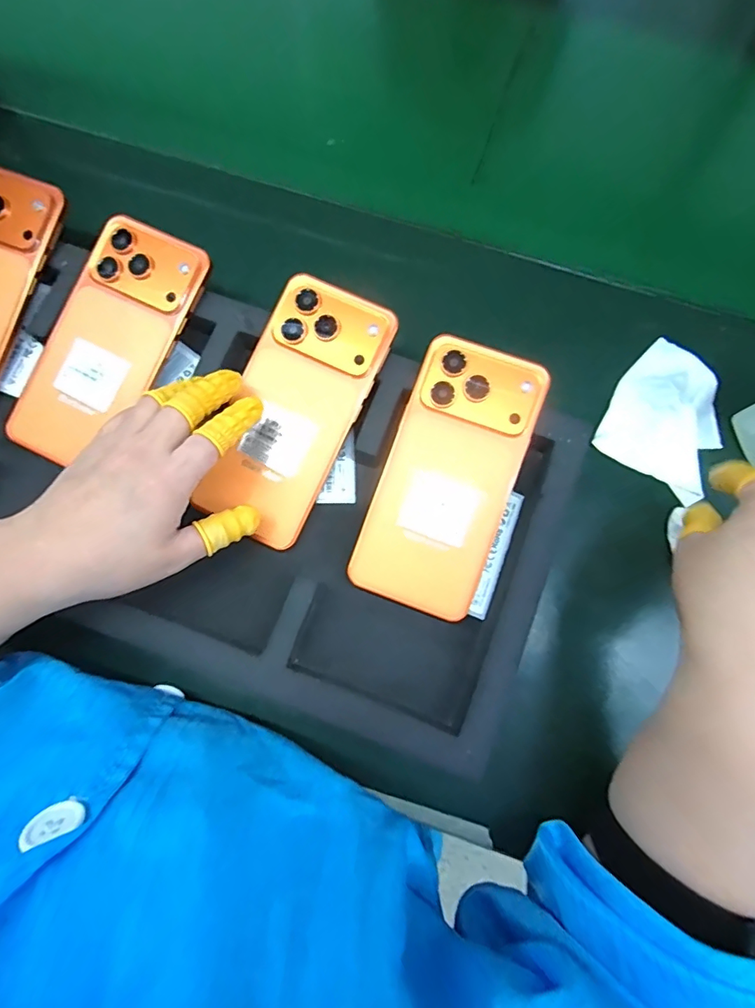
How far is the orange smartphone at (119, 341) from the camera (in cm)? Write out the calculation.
Edges: (164, 232), (50, 460)
True size parallel to the image plane ~ 16.7 cm
Size in pixels = sqrt((164 - 50)**2 + (460 - 232)**2) = 255 px
Focal length ~ 480 px
Distance = focal length * true size / size in pixels = 480 * 16.7 / 255 = 31.4 cm
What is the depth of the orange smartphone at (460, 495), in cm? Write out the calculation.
Edges: (494, 350), (402, 604)
True size parallel to the image plane ~ 16.4 cm
Size in pixels = sqrt((494 - 402)**2 + (604 - 350)**2) = 270 px
Distance = focal length * true size / size in pixels = 480 * 16.4 / 270 = 29.2 cm
